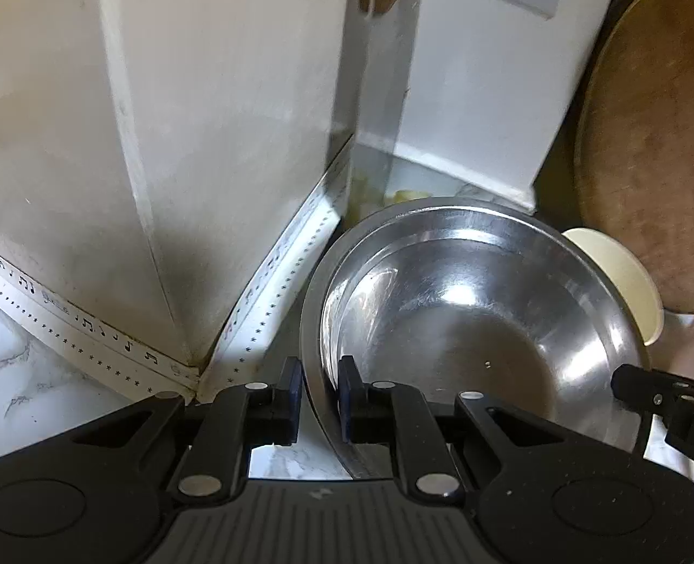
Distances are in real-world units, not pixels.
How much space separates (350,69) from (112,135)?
0.15m

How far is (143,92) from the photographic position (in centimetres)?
6.9

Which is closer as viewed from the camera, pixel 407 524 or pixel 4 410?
pixel 407 524

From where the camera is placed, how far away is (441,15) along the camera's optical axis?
22.8cm

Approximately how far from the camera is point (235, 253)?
6.23 inches

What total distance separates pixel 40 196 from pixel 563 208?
0.36m

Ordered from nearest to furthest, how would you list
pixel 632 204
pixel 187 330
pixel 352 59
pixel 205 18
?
pixel 205 18 → pixel 187 330 → pixel 352 59 → pixel 632 204

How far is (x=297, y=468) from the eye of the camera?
208 mm

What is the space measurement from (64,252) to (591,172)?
1.099 ft

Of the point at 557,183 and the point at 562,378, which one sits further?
the point at 557,183

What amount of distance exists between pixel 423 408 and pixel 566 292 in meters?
0.16

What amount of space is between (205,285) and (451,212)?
0.451 feet

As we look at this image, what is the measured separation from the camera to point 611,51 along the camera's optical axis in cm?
19.0

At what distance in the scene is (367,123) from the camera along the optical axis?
8.39 inches

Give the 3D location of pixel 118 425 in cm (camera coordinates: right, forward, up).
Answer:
(-4.9, 7.4, -3.2)

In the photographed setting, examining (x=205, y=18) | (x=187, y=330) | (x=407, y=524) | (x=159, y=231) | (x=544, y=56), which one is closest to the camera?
(x=407, y=524)

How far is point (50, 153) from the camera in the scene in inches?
3.17

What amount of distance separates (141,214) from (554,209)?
34.1 cm

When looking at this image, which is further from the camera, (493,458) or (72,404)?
(72,404)

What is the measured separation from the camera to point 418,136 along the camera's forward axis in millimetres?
305

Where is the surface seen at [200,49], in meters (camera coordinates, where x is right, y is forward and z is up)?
(-0.034, 0.081, 0.056)

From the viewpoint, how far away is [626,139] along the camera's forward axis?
0.763 ft

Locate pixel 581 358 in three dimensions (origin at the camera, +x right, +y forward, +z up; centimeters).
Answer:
(13.1, 19.7, -4.4)
